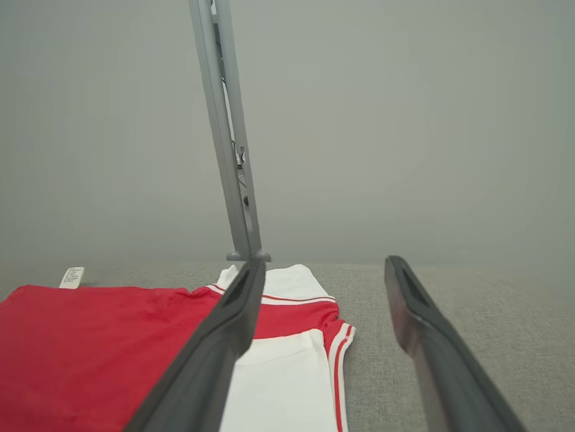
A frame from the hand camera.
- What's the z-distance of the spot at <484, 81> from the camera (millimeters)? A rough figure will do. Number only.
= 526
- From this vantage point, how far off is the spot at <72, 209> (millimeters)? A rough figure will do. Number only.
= 842
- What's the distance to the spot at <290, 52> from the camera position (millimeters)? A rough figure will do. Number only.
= 605
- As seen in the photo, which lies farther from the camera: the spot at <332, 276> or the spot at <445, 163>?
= spot at <445, 163>
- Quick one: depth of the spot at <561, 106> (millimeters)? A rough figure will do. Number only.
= 500
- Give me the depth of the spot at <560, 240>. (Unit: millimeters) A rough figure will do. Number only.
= 567
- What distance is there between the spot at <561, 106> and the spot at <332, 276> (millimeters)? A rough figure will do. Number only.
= 543
